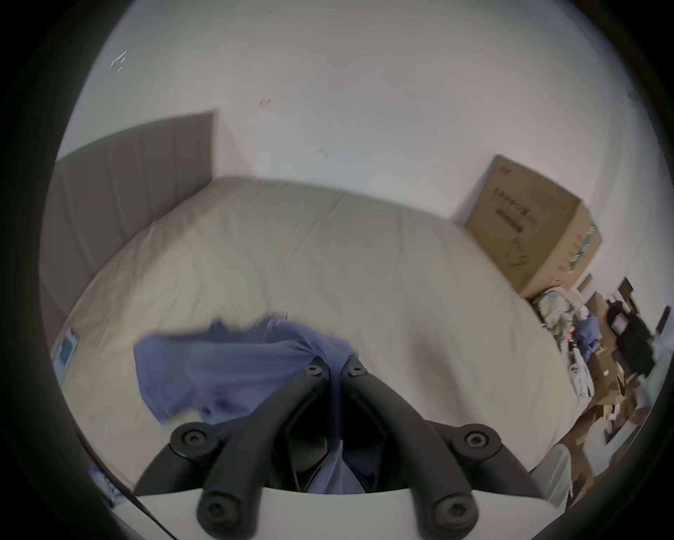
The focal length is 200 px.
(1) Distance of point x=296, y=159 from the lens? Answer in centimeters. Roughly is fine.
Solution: Estimated at 88 centimeters.
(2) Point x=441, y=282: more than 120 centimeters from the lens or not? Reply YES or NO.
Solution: NO
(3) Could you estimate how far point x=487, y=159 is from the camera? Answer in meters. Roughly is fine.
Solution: Its depth is about 0.79 meters.
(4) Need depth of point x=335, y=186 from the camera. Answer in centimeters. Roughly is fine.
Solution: Point x=335, y=186 sits about 97 centimeters away.
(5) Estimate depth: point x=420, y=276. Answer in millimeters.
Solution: About 553 millimeters.
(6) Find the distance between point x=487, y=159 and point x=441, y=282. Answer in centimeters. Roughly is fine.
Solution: Just about 88 centimeters.
